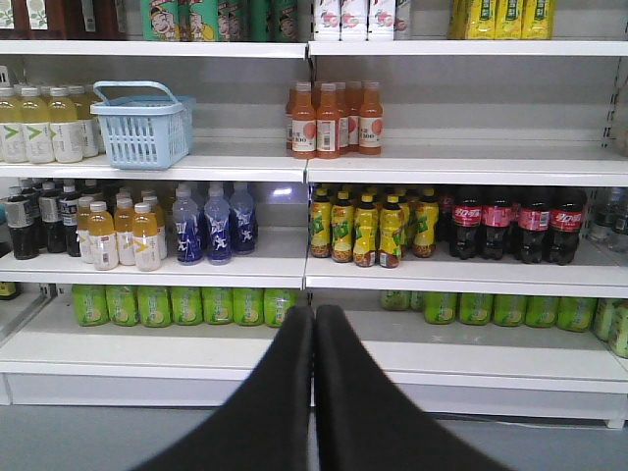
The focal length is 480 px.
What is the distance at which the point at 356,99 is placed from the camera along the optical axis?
1.36 m

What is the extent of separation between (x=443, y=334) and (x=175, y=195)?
0.91m

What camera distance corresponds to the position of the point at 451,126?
58.48 inches

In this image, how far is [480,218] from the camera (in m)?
1.37

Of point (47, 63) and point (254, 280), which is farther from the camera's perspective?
point (47, 63)

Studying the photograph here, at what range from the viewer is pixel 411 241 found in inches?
56.86

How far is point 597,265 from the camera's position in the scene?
1.38 metres

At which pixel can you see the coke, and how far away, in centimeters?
[500,226], 136.0 centimeters

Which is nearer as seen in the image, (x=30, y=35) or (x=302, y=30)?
(x=30, y=35)

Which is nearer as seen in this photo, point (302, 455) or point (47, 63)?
point (302, 455)

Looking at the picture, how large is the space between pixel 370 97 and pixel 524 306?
2.609 feet

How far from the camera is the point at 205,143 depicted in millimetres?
1504

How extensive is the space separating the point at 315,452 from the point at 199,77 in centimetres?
111.7

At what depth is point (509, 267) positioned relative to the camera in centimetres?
136.2

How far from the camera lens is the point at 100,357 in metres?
1.39

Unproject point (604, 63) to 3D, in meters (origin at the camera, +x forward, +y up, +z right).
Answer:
(1.391, 0.455, 0.841)

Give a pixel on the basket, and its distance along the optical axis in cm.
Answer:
(143,127), 114.5 cm

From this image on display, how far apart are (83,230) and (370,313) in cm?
90.0

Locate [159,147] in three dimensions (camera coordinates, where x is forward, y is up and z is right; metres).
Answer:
(1.169, 0.178, -0.363)
